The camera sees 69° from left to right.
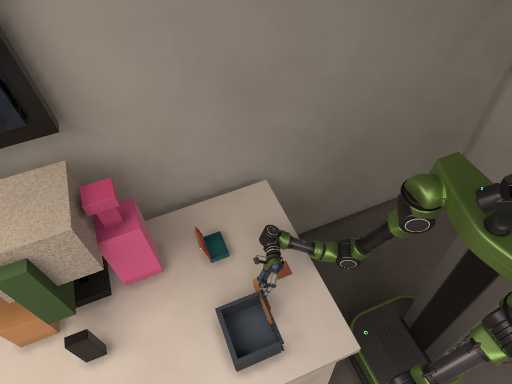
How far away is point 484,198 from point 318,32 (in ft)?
3.068

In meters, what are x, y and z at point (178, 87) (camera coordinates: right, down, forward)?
(-0.304, -0.410, 1.453)

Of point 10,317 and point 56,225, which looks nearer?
point 56,225

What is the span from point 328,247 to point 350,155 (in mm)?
836

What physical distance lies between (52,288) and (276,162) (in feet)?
3.928

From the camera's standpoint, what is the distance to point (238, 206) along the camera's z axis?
1.838 meters

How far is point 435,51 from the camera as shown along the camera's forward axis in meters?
1.843

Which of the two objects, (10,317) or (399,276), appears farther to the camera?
(399,276)

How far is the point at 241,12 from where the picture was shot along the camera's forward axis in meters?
1.332

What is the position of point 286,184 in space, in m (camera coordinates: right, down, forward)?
(0.179, -0.044, 2.172)

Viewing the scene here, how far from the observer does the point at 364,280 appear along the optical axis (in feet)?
7.882

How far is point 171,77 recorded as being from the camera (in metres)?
1.412

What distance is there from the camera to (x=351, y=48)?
163.3 cm

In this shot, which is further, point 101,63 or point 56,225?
point 101,63

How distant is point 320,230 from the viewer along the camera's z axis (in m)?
2.664

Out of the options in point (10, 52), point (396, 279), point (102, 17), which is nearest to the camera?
point (10, 52)

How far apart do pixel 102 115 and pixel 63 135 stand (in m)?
0.167

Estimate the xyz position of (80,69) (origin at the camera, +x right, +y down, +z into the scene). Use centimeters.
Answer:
(-59.9, -41.8, 126.5)

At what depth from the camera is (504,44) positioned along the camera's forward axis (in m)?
2.001

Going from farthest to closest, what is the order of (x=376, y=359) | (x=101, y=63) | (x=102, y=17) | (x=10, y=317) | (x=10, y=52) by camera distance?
(x=376, y=359), (x=10, y=317), (x=101, y=63), (x=102, y=17), (x=10, y=52)

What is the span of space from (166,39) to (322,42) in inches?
25.65

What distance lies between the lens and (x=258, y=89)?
1604 mm

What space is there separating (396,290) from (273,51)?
1.678m
